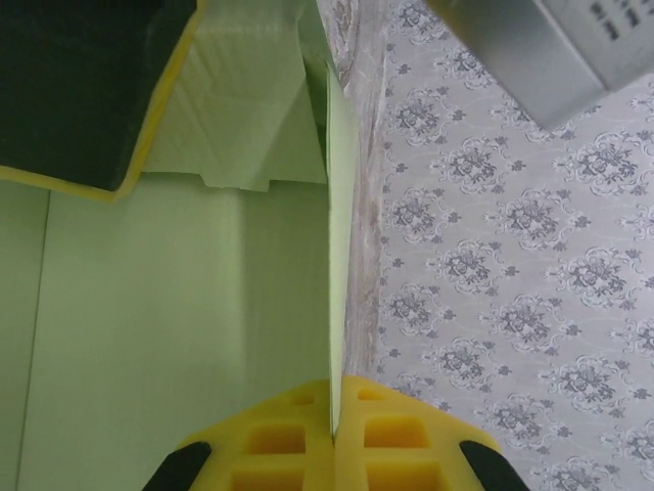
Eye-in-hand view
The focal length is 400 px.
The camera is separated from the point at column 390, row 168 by 19.3 inches.
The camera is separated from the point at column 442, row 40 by 17.8 inches.
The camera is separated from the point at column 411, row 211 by 19.1 inches.
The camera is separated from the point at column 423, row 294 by 19.2 inches.
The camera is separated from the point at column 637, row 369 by 16.1 inches.
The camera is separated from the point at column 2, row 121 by 2.4 inches.
